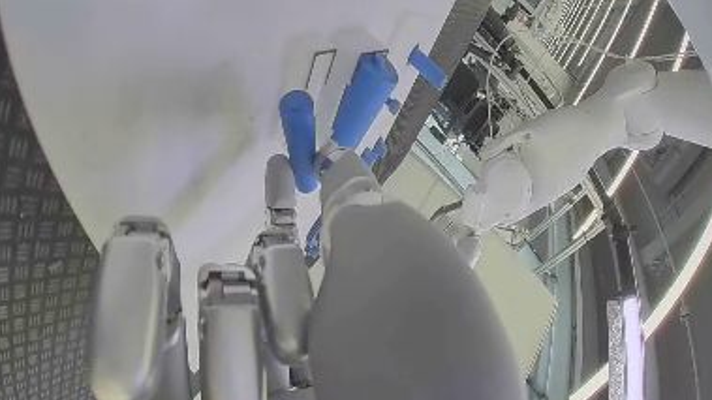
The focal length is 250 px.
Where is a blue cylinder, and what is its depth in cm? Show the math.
Location: (374, 77)
Opposite edges: (344, 91), (380, 108)
Size in pixels = √((380 − 344)² + (108 − 91)²) = 40 px
Actual size ≈ 2.4 cm
Distance = focal length × actual size / size in pixels = 250 × 2.4 / 40 = 15.0 cm
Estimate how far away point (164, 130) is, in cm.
8.6
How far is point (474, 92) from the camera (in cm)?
138.4
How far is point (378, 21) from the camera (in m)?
0.16
